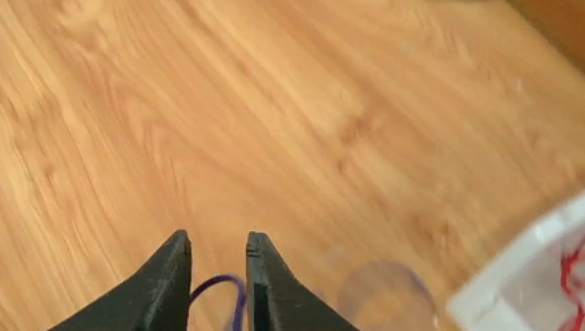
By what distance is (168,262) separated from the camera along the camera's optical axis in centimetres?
11.4

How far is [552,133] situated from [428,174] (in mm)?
88

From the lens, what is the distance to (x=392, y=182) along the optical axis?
37.9cm

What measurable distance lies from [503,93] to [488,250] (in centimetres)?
12.0

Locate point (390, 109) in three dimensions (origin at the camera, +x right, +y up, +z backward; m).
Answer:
(0.068, 0.039, -0.409)

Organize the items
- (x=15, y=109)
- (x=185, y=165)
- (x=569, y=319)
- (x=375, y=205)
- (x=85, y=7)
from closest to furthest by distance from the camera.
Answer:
(x=569, y=319) < (x=375, y=205) < (x=185, y=165) < (x=15, y=109) < (x=85, y=7)

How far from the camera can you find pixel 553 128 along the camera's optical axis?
15.46 inches

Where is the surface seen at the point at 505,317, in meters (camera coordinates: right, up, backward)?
(0.104, -0.074, -0.287)

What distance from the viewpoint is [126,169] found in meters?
0.397

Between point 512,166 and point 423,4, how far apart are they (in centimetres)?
15.5

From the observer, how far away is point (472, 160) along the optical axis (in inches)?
15.11

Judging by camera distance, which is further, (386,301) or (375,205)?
(375,205)

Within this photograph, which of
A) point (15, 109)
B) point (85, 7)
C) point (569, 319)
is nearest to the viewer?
point (569, 319)

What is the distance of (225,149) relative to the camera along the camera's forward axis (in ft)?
1.316

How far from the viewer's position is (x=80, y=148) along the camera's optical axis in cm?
40.9

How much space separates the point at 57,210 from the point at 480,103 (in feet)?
0.991

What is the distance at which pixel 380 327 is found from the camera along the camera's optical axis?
33.1 cm

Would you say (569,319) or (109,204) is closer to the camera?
(569,319)

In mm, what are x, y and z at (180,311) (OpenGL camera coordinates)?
(-24, -31, -118)

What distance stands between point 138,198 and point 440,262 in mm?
200

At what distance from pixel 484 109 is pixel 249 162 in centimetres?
16.5

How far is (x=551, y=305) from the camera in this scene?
1.070 ft
